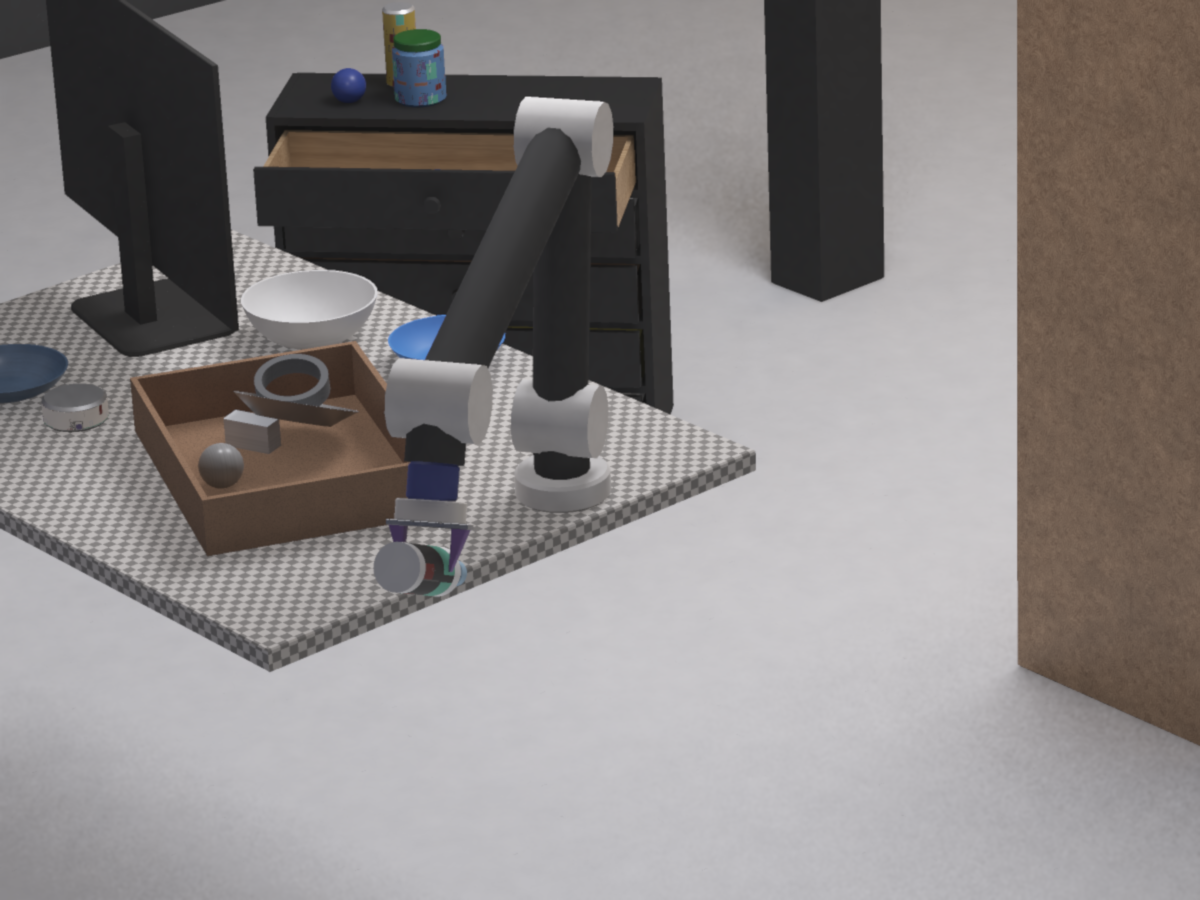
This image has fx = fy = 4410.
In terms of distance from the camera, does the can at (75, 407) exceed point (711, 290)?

No

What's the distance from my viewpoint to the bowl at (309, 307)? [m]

5.98 metres

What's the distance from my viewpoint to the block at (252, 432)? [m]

5.59 metres

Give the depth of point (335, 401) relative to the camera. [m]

5.73 metres

